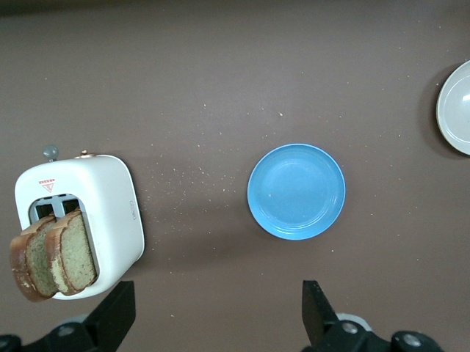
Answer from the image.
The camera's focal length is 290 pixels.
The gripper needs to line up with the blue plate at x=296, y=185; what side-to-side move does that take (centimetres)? Close to 13.1 cm right.
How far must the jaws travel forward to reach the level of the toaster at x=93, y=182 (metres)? 0.276 m or so.
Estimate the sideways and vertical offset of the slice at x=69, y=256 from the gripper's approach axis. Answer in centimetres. Go 22.0 cm left and 6.3 cm down.
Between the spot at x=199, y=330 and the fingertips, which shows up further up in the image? The fingertips are further up in the image.
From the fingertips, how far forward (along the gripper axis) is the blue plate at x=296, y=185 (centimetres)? 42.8 cm from the fingertips.
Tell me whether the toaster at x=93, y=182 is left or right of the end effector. I'm going with left.
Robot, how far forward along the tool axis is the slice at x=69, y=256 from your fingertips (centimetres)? 21.7 cm ahead.
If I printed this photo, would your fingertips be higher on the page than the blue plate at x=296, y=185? No.
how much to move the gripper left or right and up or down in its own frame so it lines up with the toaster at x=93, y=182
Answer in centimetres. Move 21.2 cm left and 3.2 cm up.
